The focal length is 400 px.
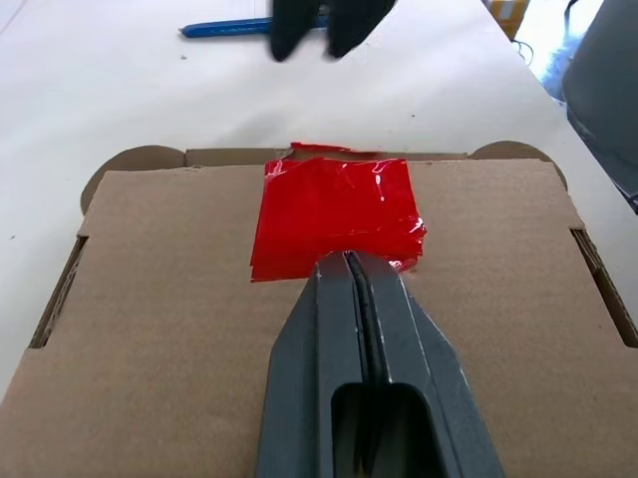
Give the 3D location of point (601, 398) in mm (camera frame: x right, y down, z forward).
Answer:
(62, 35, 85)

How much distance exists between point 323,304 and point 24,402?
0.073 meters

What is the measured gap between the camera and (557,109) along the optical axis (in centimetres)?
27.3

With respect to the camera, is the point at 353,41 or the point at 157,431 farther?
the point at 353,41

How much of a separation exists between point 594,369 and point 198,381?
90 millimetres

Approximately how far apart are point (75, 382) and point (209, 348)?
1.23 inches

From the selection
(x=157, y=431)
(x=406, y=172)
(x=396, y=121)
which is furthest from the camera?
(x=396, y=121)

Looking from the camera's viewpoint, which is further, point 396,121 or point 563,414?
point 396,121

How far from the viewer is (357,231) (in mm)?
105

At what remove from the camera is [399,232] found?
10.5 cm

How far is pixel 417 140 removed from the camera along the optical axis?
25.4 centimetres

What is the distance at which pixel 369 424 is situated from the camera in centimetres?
6.1

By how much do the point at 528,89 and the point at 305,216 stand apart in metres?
0.263

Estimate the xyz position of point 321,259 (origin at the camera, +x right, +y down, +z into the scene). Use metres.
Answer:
(0.001, 0.004, 0.083)

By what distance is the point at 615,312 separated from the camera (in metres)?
0.095

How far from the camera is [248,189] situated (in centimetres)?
11.9

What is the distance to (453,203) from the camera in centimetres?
11.8
